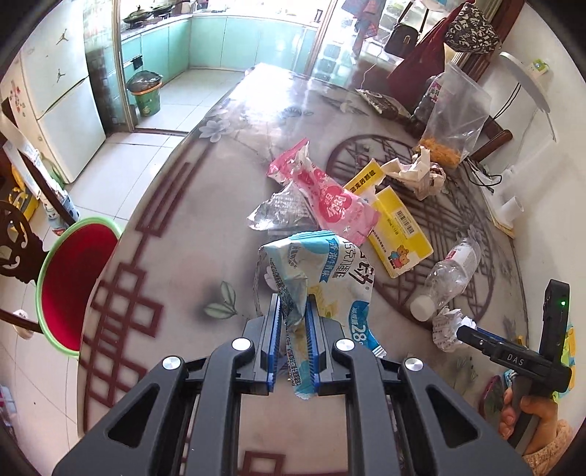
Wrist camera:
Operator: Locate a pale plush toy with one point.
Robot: pale plush toy not visible
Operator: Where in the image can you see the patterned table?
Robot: [190, 227]
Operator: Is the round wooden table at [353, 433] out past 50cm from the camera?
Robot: not in frame
